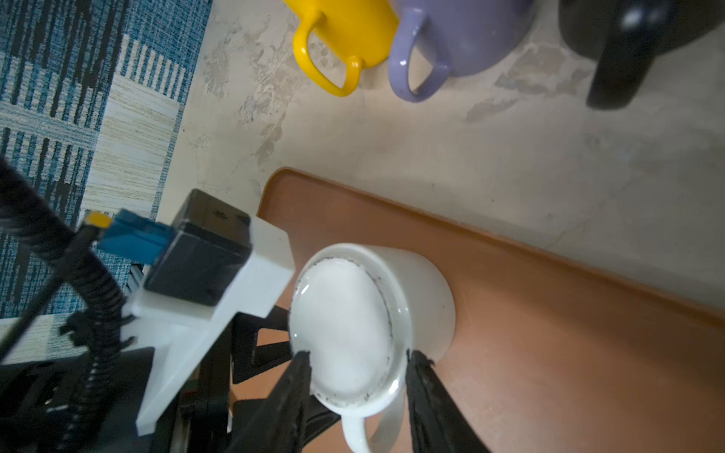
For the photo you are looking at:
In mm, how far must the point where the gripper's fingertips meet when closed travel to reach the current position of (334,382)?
46

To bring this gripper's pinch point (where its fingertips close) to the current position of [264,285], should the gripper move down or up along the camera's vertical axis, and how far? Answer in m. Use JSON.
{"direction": "up", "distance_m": 0.027}

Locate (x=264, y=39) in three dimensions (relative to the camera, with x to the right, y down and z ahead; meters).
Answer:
(-0.137, -0.251, 0.371)

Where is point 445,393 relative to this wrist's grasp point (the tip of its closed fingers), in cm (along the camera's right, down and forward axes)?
(2.5, -0.6, -2.2)

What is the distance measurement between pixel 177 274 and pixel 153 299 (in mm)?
12

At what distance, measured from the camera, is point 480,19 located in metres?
0.15

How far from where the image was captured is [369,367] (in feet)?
0.40

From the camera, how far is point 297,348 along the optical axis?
0.480 ft

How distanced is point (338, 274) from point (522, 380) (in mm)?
125

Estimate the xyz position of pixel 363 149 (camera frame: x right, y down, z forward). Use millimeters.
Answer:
(5, -66, 244)

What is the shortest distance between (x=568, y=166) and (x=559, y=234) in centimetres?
3.9

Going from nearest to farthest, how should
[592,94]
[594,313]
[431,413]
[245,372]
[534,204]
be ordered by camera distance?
[431,413] < [592,94] < [594,313] < [534,204] < [245,372]

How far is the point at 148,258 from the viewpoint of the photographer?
0.296 feet

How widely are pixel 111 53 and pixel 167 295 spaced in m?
0.63

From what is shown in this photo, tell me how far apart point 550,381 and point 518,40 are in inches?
7.98

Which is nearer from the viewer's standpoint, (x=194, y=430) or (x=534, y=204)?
(x=194, y=430)

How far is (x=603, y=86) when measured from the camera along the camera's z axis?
107 millimetres

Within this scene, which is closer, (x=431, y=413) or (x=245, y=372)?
(x=431, y=413)

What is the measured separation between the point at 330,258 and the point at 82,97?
620 mm

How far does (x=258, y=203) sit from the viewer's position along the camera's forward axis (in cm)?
33.0

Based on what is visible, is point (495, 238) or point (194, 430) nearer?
point (194, 430)

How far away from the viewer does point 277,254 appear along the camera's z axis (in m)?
0.10

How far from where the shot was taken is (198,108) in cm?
47.7

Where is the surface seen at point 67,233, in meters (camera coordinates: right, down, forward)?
(-0.092, 0.003, 0.081)

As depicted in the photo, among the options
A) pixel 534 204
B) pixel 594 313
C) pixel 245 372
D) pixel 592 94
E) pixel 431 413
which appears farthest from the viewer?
pixel 245 372

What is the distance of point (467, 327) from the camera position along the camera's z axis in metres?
0.17

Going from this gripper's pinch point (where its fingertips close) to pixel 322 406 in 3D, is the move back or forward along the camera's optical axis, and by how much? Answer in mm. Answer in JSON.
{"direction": "forward", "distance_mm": 53}
